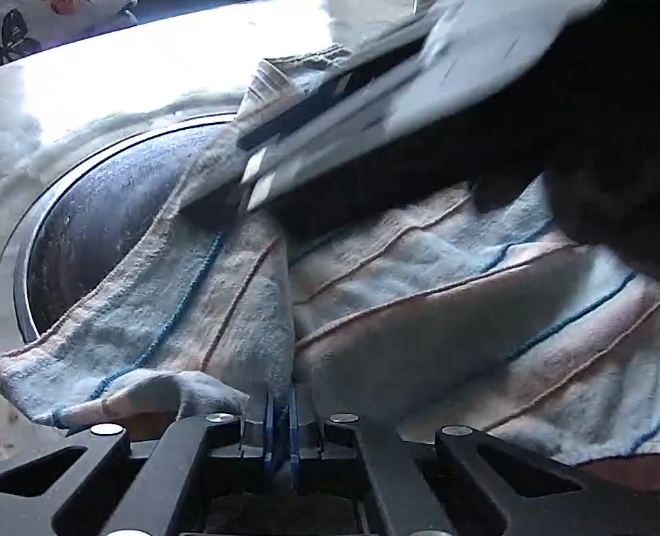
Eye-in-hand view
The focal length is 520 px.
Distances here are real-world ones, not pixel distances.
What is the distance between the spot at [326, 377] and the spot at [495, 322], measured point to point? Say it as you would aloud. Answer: Eight centimetres
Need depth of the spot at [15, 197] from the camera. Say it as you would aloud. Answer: Twenty-seven centimetres
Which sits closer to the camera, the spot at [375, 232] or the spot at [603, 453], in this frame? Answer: The spot at [603, 453]
